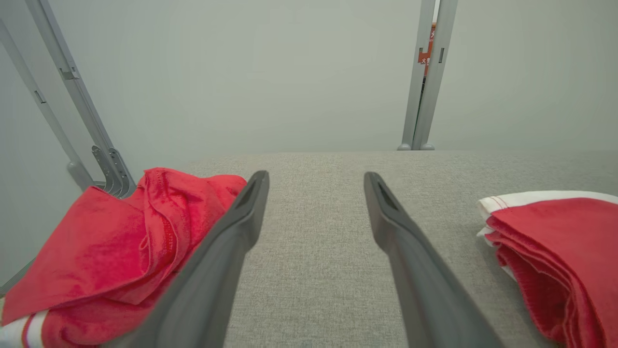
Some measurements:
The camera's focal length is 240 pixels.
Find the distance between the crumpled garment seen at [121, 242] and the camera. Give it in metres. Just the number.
0.186
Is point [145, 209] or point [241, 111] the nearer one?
point [145, 209]
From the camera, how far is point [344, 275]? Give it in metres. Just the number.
0.205
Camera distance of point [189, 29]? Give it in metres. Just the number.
0.595
